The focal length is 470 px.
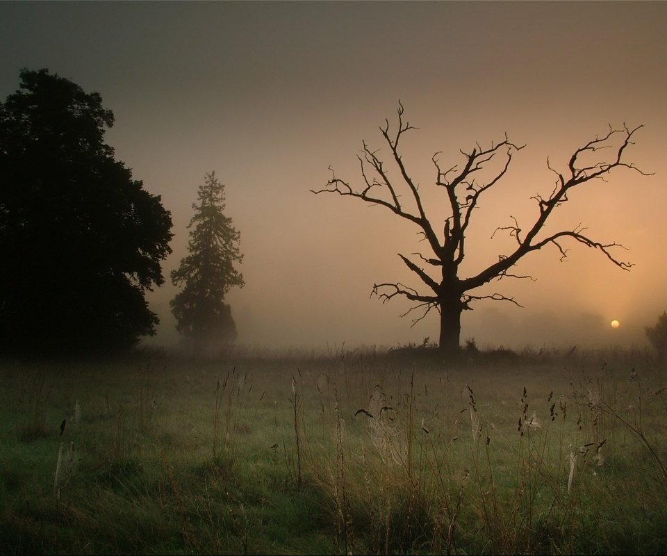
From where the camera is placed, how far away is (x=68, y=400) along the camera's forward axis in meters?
9.88

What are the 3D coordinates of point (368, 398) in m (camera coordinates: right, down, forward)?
(0.72, 2.47, 9.62)

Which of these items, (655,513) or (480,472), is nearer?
(655,513)

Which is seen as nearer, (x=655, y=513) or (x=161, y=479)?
(x=655, y=513)

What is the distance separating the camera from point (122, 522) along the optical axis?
3.74 metres

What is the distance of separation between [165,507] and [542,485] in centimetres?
380

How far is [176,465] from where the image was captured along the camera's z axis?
5.19 meters

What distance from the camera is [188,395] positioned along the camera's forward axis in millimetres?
11320

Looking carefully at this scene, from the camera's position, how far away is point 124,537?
11.8ft

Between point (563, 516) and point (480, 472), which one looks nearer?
point (563, 516)

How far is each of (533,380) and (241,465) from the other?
40.5 feet

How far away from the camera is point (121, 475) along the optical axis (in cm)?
490

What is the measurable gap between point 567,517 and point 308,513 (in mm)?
2178

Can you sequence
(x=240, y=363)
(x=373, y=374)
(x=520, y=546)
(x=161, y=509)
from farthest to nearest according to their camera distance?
(x=240, y=363) → (x=373, y=374) → (x=161, y=509) → (x=520, y=546)

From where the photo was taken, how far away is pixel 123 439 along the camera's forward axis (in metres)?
6.02

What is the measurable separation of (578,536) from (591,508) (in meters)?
0.63

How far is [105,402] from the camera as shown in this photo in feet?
31.6

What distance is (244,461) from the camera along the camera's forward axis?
5773mm

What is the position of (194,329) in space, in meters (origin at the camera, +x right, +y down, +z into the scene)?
(-10.51, 3.85, 35.47)

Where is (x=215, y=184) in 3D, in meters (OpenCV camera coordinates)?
(-9.37, -7.43, 37.41)

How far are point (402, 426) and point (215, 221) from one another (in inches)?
1233

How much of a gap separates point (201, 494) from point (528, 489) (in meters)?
3.32

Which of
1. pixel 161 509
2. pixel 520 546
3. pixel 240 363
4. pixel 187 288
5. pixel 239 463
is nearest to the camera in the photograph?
pixel 520 546
